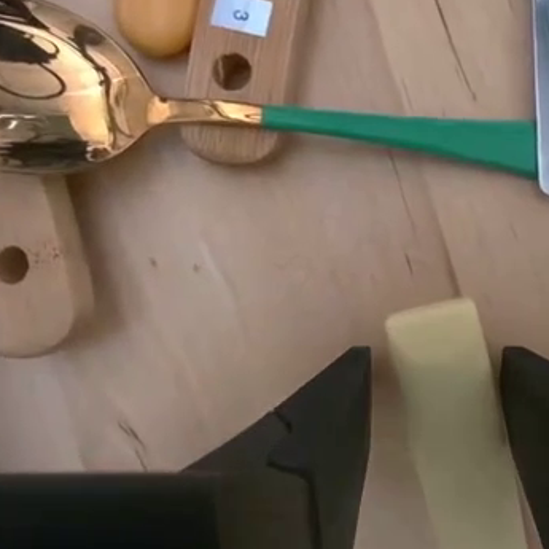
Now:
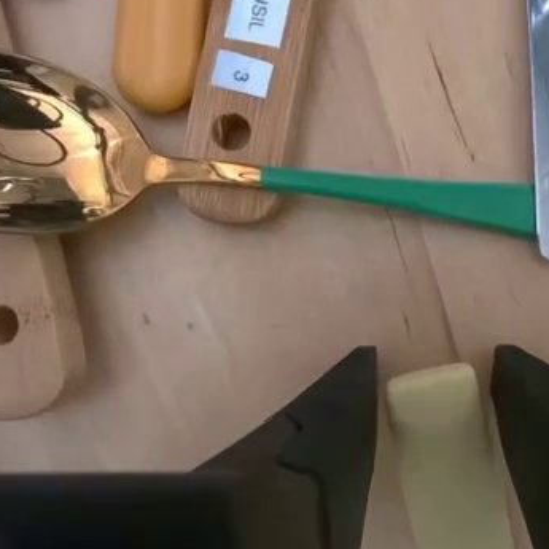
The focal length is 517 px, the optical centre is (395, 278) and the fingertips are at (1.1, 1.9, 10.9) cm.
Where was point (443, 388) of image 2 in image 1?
[445, 323]
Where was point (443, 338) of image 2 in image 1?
[445, 276]
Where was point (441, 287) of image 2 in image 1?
[443, 226]
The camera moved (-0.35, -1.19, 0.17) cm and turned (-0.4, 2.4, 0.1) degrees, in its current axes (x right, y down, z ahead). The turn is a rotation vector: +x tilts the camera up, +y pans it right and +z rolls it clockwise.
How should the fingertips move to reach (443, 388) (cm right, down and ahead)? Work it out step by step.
In image 1: (445, 323)
Lens distortion: small
With the camera's turn undone = (445, 323) rotated by (0.4, -2.4, -0.1) degrees = (423, 319)
Parallax in y = 319 − 388 = -69 px
Pixels from centre = 319 − 278 = 41 px
Depth = (focal length × move down − pixels from centre × move ahead) ÷ parallax = (517 × (-1.19) − 41 × 0.17) ÷ (-69) = (-615.23 − 6.97) ÷ (-69) = -622.2 ÷ (-69) = 9.0 cm
Right of the camera = (x − centre x) × depth ÷ focal length = (443 − 395) × 9.0 ÷ 517 = 0.8 cm
Down from the camera = (y − centre y) × depth ÷ focal length = (388 − 278) × 9.0 ÷ 517 = 1.9 cm
From the fingertips = (right, down, depth) − fingertips = (0.8, 1.9, 9.0) − (1.1, 1.9, 10.9) = (-0.3, 0.0, -1.9) cm
Between the fingers? yes
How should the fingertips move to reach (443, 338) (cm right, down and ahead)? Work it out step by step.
In image 1: (445, 276)
Lens distortion: small
With the camera's turn undone = (445, 276) rotated by (0.4, -2.4, -0.1) degrees = (423, 272)
Parallax in y = 272 − 338 = -66 px
Pixels from centre = 272 − 278 = -6 px
Depth = (focal length × move down − pixels from centre × move ahead) ÷ parallax = (517 × (-1.19) − (-6) × 0.17) ÷ (-66) = (-615.23 − (-1.02)) ÷ (-66) = -614.21 ÷ (-66) = 9.3 cm
Right of the camera = (x − centre x) × depth ÷ focal length = (443 − 395) × 9.3 ÷ 517 = 0.9 cm
Down from the camera = (y − centre y) × depth ÷ focal length = (338 − 278) × 9.3 ÷ 517 = 1.1 cm
From the fingertips = (right, down, depth) − fingertips = (0.9, 1.1, 9.3) − (1.1, 1.9, 10.9) = (-0.2, -0.8, -1.6) cm
Between the fingers? maybe
